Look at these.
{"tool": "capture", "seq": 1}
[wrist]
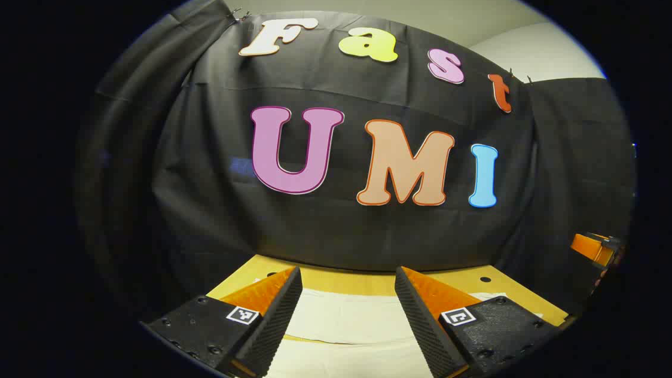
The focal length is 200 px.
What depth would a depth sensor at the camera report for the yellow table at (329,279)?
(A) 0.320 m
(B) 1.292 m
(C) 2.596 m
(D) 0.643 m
D
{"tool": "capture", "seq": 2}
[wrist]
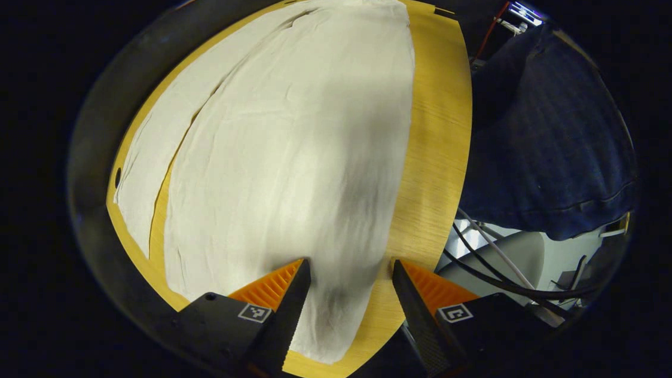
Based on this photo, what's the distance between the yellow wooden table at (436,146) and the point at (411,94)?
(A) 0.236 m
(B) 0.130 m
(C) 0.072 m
C
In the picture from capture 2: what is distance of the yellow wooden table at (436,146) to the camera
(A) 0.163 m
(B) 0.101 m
A
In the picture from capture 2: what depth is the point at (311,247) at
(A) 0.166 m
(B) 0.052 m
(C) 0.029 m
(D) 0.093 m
A
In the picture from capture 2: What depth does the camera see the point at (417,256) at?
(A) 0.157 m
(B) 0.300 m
A
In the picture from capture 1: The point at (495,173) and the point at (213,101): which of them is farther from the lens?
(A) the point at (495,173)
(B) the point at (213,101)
B
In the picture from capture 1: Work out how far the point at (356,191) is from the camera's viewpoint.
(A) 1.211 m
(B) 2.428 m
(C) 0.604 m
C
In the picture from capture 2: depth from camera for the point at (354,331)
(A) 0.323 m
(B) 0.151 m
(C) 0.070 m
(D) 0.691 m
B
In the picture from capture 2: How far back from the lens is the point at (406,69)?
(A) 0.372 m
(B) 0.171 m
B
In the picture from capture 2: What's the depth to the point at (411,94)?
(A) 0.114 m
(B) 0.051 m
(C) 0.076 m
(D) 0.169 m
D
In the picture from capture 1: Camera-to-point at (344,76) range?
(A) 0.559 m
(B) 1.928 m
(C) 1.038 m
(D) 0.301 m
A
